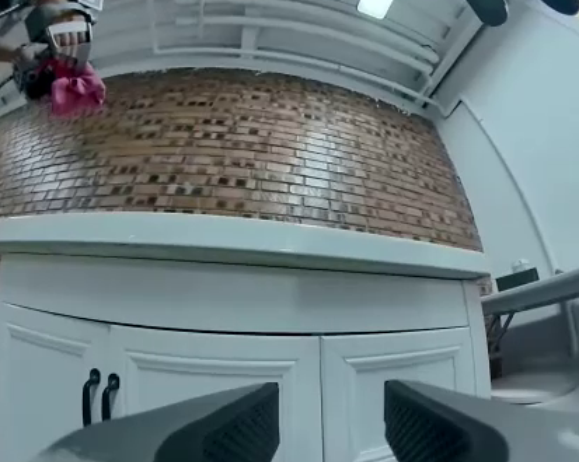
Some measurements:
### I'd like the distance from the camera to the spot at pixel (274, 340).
0.245 m

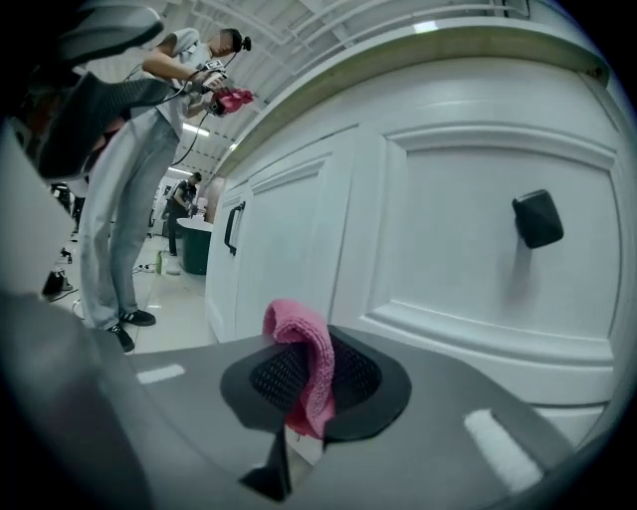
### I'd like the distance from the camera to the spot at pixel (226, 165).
0.441 m

